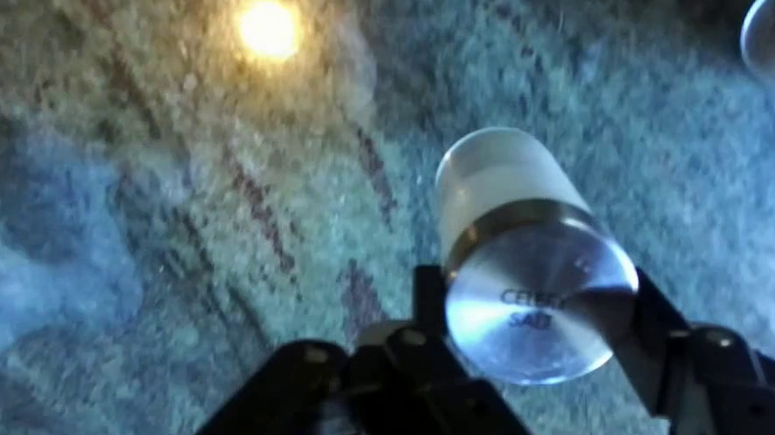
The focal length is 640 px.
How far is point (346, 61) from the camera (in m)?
0.269
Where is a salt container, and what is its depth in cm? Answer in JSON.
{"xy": [516, 172], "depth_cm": 17.3}
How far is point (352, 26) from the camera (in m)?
0.262
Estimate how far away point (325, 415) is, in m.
0.111
